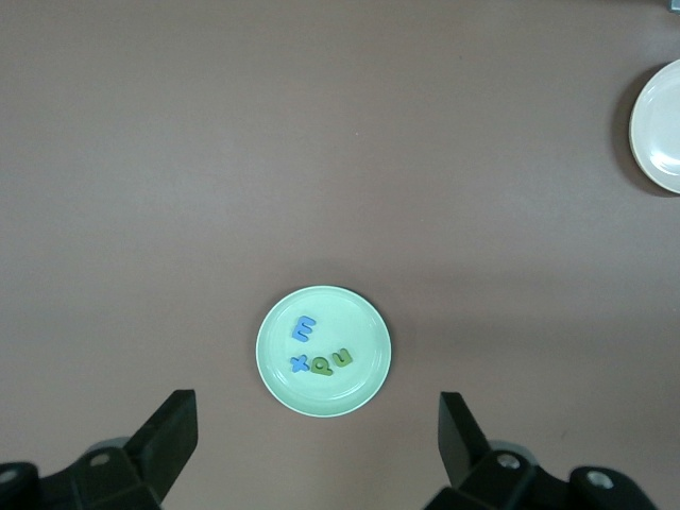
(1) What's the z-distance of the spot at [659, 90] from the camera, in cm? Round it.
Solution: Roughly 59 cm
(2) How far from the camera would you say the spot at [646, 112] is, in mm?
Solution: Roughly 593 mm
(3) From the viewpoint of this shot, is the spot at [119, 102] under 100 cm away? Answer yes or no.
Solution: Yes
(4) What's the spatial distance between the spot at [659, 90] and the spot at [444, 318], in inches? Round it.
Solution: Roughly 18 in
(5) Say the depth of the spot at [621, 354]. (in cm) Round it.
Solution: Roughly 64 cm
